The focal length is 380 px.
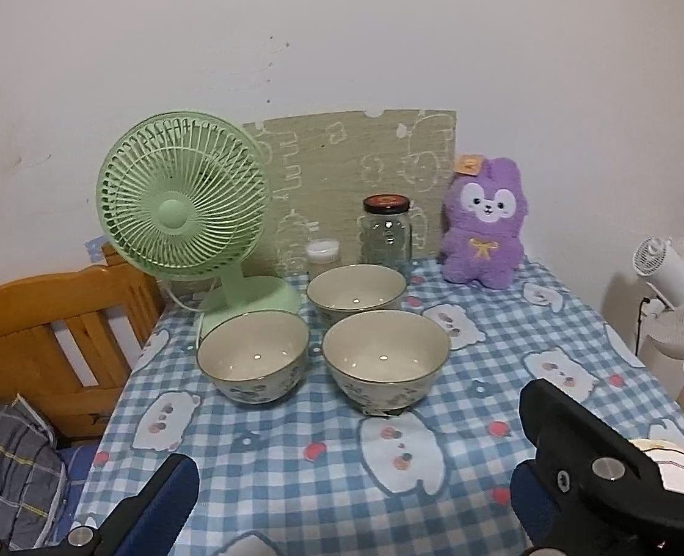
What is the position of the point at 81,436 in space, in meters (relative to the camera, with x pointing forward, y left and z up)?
(0.763, 0.710, -0.385)

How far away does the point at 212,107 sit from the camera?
21.34 inches

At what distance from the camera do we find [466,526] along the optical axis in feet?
0.800

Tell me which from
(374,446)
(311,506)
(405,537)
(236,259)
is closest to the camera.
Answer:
(405,537)

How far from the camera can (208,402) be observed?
406 millimetres

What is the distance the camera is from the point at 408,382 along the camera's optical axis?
0.309 m

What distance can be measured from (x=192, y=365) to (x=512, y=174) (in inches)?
22.85

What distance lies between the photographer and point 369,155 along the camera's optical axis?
609 mm

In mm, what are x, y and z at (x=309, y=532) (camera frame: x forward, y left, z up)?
(255, 28, -206)

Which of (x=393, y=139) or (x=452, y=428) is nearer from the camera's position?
(x=452, y=428)

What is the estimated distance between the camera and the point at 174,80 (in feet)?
1.669

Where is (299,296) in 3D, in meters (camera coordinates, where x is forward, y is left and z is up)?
(0.605, 0.068, -0.029)

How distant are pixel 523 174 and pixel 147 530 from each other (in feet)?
2.433

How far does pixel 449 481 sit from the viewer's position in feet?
0.943

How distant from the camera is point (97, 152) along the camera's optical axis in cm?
53.2

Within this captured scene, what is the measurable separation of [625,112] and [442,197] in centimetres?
48.5

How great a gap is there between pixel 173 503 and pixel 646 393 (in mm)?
505

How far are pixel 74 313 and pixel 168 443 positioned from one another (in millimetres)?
461

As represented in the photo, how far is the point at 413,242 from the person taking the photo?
26.88 inches

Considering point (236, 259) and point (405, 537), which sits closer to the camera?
point (405, 537)

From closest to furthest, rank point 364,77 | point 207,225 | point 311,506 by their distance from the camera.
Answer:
point 311,506 → point 207,225 → point 364,77

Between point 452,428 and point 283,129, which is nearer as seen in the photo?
point 452,428

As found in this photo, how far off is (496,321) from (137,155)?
0.510 meters
